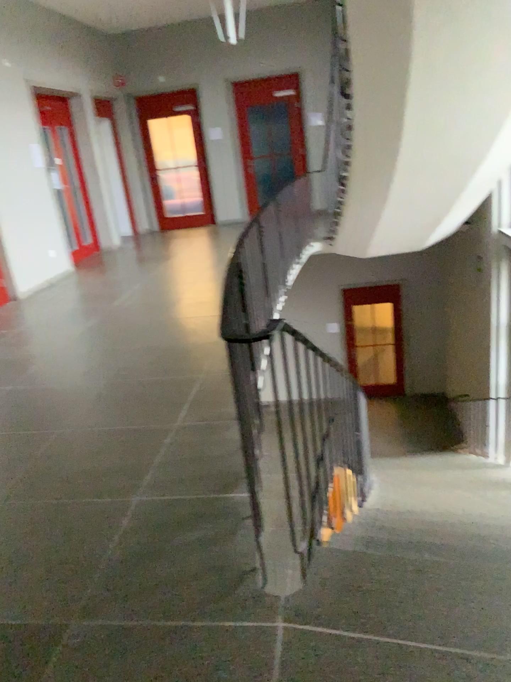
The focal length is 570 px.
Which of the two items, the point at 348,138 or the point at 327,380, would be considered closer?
the point at 327,380

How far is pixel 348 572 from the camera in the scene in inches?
74.5

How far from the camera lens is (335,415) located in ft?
9.66

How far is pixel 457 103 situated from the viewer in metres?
4.10

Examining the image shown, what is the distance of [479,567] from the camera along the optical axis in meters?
1.91

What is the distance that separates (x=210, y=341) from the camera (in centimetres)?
428

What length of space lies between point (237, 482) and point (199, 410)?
2.52ft

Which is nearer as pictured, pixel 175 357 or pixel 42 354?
pixel 175 357

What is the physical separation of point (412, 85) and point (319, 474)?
2.77 m

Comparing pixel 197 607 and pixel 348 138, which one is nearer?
pixel 197 607

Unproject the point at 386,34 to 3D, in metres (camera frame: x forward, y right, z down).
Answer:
(3.43, 0.80, -1.81)

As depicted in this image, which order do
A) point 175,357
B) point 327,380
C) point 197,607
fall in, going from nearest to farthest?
point 197,607 → point 327,380 → point 175,357

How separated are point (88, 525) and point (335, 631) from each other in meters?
1.13

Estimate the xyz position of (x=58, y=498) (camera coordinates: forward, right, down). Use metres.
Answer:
(2.53, -0.87, 0.73)

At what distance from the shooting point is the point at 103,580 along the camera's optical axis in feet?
6.57

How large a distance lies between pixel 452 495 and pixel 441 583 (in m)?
2.11

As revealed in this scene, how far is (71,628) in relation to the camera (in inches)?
71.3

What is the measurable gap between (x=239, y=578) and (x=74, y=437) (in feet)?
4.84

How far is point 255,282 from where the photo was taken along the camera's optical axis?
4.12 metres

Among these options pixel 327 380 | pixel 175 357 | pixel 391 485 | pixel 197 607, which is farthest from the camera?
pixel 391 485

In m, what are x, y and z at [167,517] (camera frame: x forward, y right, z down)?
(2.31, -0.35, 0.75)

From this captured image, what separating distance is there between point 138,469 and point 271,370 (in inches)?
34.9

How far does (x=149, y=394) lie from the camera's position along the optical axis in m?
3.48
